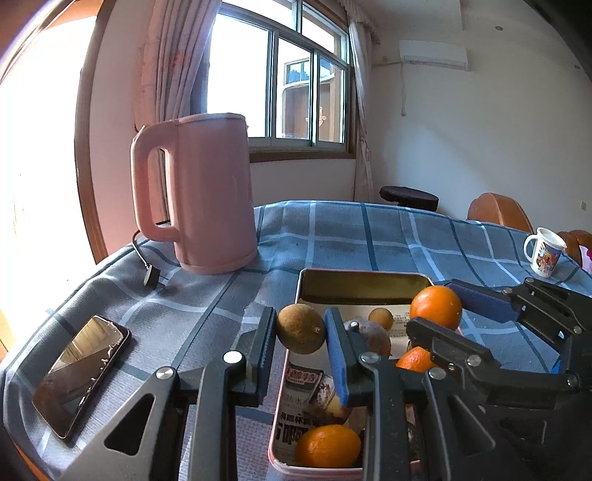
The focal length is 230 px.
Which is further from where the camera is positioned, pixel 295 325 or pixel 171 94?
pixel 171 94

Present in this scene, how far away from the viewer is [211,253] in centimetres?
30.8

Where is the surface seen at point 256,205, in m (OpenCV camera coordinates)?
(-0.252, -0.307, 1.360)

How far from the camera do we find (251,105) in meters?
1.185

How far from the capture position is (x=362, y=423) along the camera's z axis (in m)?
0.131

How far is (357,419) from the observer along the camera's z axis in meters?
0.134

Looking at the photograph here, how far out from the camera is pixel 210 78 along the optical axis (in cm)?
87.7

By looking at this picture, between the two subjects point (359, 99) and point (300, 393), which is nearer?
point (300, 393)

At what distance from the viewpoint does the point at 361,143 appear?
2216 millimetres

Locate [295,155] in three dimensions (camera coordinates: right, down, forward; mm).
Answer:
(-19, -707, 1504)

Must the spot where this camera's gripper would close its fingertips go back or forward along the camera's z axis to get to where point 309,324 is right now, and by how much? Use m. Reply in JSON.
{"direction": "back", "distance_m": 0.025}

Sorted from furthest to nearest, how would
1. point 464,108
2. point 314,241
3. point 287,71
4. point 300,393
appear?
1. point 464,108
2. point 287,71
3. point 314,241
4. point 300,393

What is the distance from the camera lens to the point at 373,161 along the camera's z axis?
8.088ft

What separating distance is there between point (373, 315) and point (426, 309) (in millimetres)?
108

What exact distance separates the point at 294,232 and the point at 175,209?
21.2 cm

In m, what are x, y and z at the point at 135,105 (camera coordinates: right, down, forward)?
(-0.631, -0.584, 0.570)

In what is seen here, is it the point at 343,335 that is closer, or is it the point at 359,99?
the point at 343,335

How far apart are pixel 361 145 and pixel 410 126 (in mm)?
639

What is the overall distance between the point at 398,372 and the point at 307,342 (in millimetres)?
48

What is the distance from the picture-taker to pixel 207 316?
227mm

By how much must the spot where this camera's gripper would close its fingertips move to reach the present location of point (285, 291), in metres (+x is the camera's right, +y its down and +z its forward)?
(-0.015, 0.010, 0.150)

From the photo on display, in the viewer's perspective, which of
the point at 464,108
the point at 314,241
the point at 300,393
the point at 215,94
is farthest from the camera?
the point at 464,108

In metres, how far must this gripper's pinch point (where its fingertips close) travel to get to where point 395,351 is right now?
0.127

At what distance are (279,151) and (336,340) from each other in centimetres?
146.8

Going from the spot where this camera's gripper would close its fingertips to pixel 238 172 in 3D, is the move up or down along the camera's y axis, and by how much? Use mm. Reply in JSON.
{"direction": "up", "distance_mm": 152}

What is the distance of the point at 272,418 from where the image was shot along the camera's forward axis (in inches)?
5.33

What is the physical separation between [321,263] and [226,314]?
6.50 inches
